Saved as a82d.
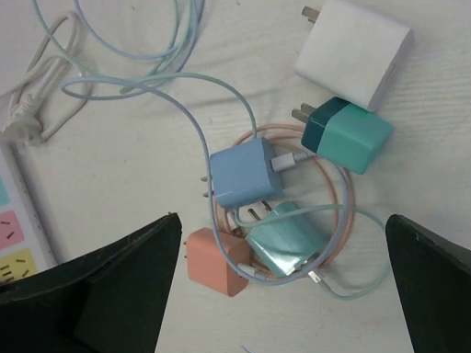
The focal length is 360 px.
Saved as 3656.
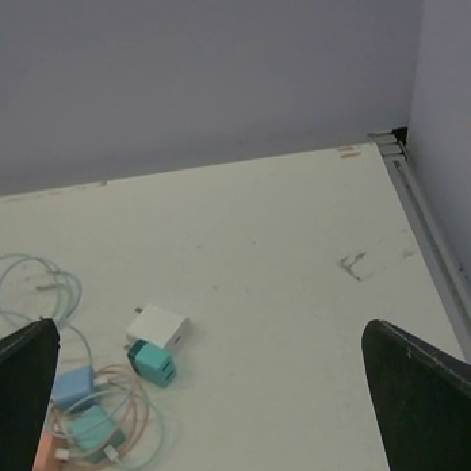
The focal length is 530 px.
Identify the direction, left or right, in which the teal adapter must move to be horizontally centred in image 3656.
Right.
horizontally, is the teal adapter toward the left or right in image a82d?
Right.
